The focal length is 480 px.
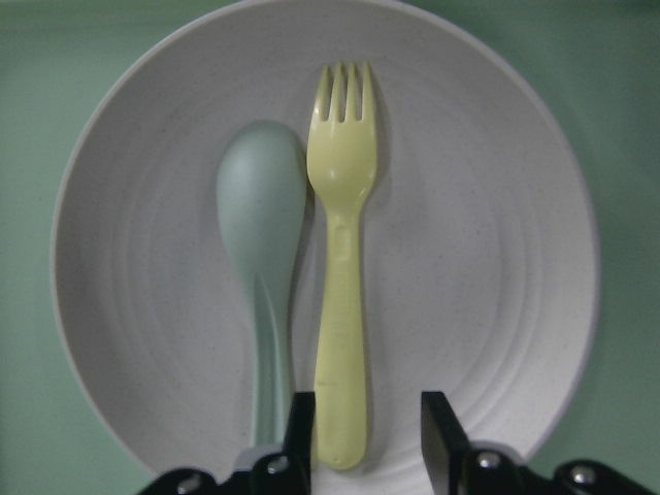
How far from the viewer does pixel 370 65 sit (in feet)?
0.569

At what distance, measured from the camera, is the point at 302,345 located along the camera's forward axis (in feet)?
0.627

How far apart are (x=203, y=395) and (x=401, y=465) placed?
0.085m

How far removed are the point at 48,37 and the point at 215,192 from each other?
0.324 ft

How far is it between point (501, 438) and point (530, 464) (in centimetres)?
6.4

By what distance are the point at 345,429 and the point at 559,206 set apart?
0.367 feet

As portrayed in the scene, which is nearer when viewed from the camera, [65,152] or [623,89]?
[623,89]

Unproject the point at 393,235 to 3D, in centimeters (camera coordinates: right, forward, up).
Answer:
(2.4, 18.3, 0.5)

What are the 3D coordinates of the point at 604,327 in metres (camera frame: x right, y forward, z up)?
(0.105, 0.183, -0.030)

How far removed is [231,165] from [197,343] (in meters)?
0.074

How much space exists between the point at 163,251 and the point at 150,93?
0.200 feet

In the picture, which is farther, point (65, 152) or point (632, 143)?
point (65, 152)

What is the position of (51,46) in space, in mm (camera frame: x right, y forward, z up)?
(-118, 200, 85)

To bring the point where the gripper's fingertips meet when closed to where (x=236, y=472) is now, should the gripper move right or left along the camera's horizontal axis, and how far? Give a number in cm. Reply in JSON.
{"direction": "left", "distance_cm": 3.4}

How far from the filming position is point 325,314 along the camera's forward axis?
0.183 metres

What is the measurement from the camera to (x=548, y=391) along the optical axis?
166 mm

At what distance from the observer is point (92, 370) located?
18.4 cm

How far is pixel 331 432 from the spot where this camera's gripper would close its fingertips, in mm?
29

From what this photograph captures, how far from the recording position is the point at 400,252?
183mm

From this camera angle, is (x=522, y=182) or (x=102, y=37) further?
(x=102, y=37)

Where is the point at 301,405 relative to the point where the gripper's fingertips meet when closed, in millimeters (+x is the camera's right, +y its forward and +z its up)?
(-21, -23, 13)

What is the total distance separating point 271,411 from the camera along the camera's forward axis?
192 millimetres

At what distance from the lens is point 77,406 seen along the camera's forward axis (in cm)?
21.5

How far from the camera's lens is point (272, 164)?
175 millimetres

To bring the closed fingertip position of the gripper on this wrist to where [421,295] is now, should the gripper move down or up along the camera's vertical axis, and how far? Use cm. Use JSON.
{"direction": "up", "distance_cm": 4.0}
